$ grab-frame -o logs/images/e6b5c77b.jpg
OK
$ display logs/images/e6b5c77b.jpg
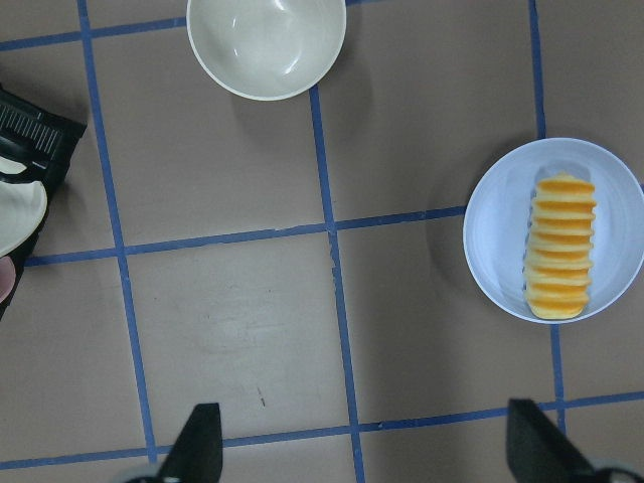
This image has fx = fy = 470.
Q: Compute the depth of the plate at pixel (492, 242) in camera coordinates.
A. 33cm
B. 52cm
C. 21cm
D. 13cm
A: B
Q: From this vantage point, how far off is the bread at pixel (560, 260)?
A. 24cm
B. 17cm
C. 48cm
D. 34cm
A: C
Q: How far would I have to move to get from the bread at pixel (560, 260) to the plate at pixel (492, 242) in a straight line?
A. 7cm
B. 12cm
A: A
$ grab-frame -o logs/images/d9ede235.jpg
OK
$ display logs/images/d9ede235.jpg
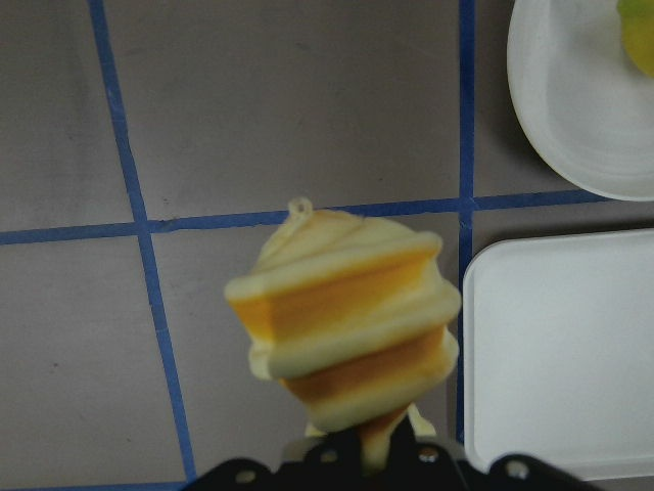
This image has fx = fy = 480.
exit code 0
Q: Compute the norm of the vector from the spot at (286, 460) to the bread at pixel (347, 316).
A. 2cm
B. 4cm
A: B
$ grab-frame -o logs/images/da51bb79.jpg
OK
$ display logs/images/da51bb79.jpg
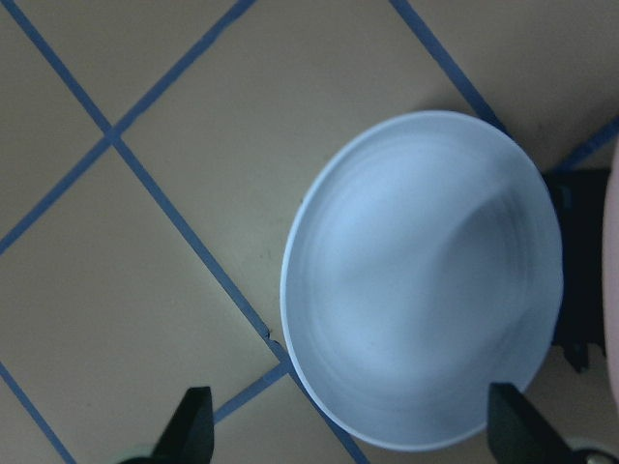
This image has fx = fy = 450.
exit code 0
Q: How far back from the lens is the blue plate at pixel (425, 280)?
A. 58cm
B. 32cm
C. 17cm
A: B
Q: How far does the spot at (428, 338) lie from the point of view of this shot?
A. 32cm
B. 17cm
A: A
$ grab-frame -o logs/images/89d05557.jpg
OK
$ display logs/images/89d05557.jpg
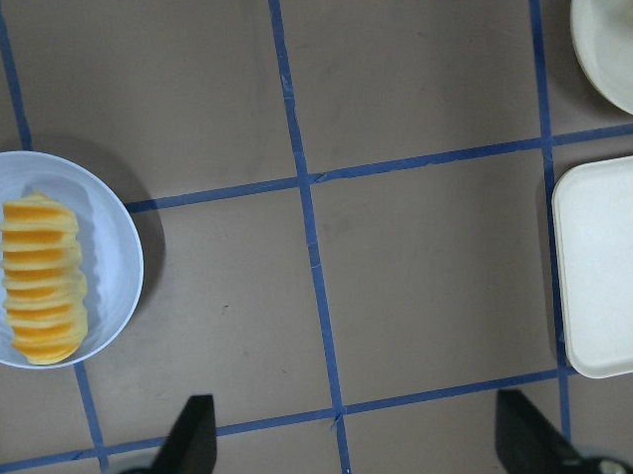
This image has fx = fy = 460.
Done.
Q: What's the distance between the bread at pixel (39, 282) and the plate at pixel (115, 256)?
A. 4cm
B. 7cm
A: B
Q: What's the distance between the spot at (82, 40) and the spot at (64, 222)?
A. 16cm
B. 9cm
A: A
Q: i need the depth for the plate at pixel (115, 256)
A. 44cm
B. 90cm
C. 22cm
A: A
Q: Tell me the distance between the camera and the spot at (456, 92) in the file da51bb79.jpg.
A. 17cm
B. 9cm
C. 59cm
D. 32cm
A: D
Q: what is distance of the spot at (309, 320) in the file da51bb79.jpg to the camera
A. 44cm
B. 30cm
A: B
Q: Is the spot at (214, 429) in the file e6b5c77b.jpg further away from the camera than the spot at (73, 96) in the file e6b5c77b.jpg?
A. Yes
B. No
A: B
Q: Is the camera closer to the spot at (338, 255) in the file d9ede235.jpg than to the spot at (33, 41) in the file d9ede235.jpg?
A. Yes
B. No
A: A
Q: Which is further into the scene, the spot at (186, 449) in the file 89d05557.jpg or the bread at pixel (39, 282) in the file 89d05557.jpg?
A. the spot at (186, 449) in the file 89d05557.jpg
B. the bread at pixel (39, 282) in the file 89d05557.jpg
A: B
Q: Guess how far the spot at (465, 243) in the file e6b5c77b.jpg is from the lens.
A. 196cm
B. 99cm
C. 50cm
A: C
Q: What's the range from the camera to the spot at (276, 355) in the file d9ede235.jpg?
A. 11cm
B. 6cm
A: A
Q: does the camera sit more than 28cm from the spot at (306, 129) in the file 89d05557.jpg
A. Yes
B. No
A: A
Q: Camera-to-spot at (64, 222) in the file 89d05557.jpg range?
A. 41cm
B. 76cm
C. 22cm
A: A
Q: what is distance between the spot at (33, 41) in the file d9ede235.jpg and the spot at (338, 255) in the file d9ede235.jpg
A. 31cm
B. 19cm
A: A
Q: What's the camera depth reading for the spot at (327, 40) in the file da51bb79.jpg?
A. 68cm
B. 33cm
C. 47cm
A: B
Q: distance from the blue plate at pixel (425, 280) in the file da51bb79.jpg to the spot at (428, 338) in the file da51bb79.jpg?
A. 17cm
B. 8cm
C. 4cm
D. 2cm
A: C
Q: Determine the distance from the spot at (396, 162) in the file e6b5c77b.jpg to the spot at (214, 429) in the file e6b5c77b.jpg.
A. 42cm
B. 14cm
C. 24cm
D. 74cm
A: A
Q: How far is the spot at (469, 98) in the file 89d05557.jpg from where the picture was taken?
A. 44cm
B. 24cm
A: A
